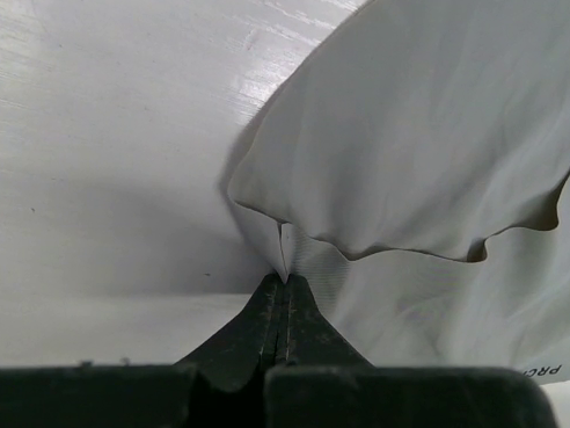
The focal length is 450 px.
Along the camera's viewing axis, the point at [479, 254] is 16.8 cm out.
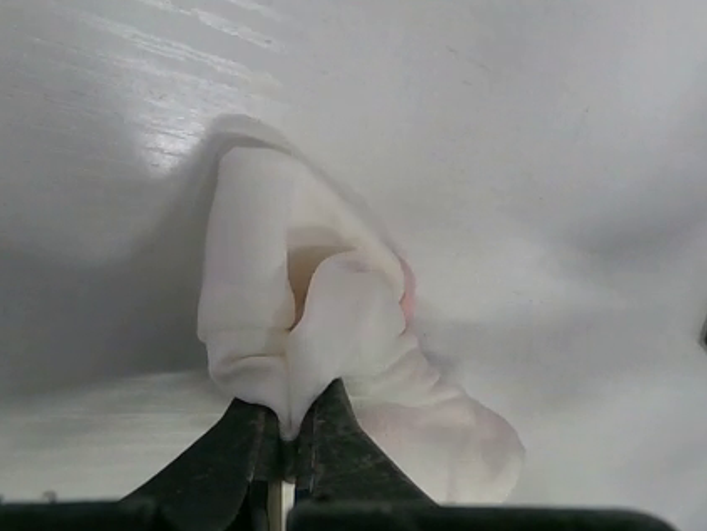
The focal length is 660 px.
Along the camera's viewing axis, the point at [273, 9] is 11.4 cm out.
